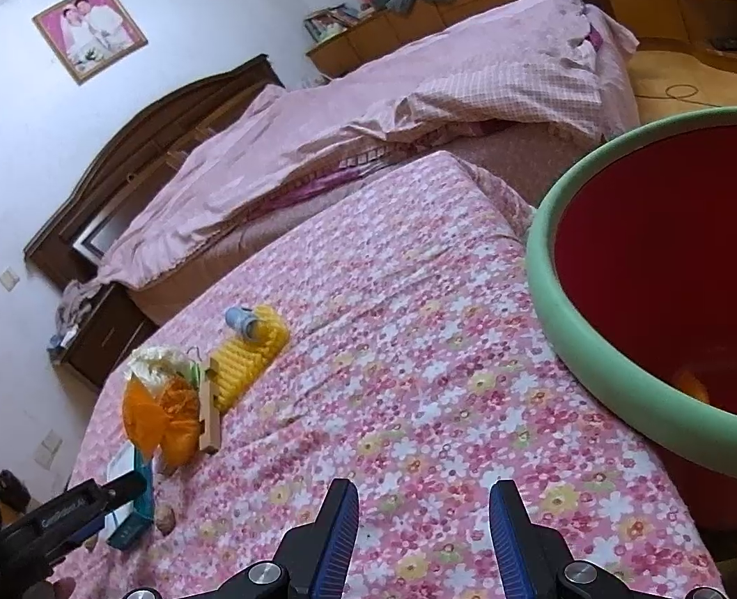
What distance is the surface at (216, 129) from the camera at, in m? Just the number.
2.42
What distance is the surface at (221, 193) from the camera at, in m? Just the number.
1.31
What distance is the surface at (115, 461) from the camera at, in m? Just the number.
0.31
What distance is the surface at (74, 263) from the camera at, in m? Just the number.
1.79
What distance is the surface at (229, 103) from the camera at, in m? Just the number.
2.51
